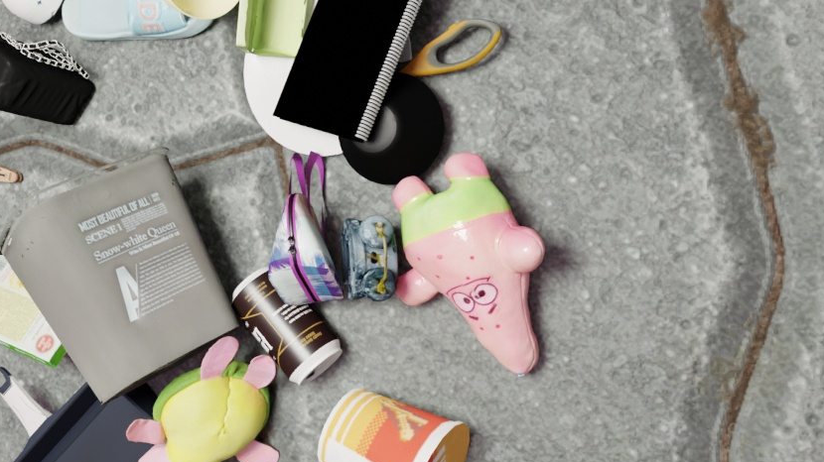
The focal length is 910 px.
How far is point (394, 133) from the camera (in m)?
0.949
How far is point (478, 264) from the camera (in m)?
0.891
